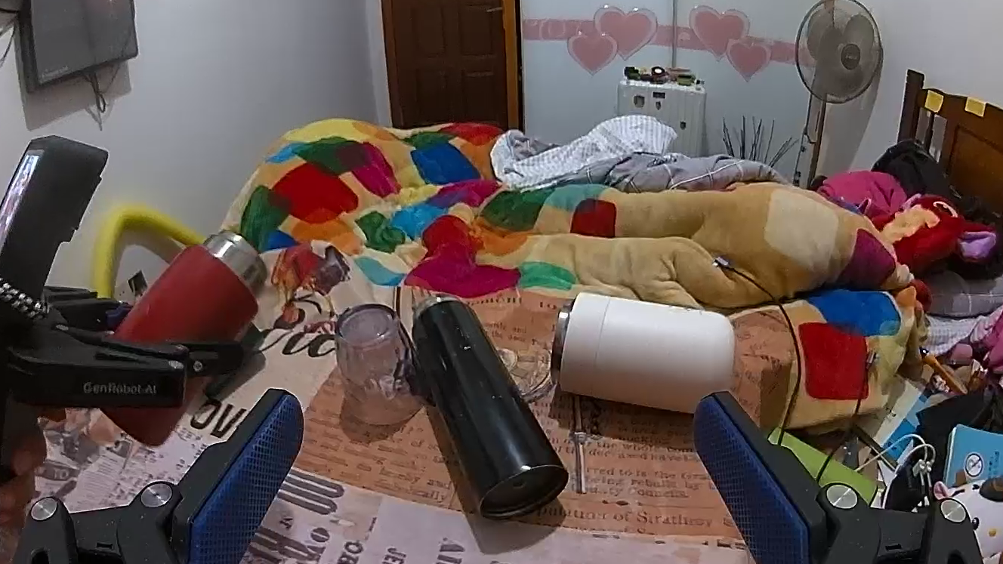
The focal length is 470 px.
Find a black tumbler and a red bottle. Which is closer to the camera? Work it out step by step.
Black tumbler: at (510, 463), depth ≈ 26.8 cm
Red bottle: at (204, 300), depth ≈ 21.2 cm
Comparison: 21.2 < 26.8
Answer: red bottle
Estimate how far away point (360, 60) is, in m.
2.631
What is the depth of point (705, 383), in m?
0.313
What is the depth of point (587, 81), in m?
2.028
